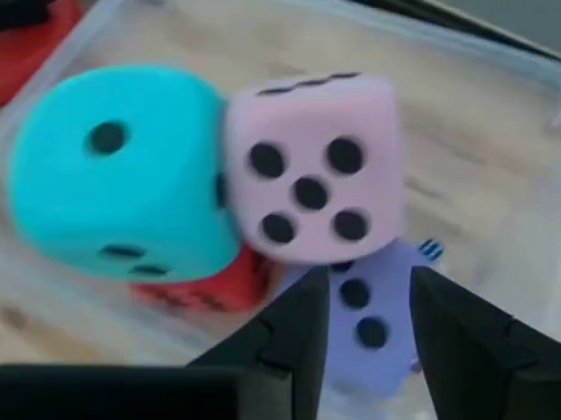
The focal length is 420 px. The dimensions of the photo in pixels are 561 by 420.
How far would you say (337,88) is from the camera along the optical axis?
17.7 centimetres

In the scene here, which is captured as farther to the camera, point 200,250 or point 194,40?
point 194,40

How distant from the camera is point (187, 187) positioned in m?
0.169

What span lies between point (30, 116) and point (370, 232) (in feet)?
0.497

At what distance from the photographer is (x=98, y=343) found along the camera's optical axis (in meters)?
0.312

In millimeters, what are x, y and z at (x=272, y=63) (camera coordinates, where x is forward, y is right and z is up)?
(394, -6, 136)

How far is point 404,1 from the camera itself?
1.264ft

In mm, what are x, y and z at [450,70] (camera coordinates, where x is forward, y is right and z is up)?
(366, 155, 128)

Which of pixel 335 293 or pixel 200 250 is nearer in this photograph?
pixel 200 250

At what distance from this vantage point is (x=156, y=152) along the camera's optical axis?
17.1 centimetres

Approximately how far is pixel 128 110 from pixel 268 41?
0.261 metres

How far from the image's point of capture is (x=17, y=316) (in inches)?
12.92

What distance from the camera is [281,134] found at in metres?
0.176

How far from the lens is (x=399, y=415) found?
0.866ft

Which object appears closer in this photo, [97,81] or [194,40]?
[97,81]

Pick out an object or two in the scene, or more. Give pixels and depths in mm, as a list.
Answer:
- pink die [310,170]: 178 mm
- lavender die [366,315]: 212 mm

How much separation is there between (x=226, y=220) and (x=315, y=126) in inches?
2.29

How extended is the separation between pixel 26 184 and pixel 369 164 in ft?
0.440
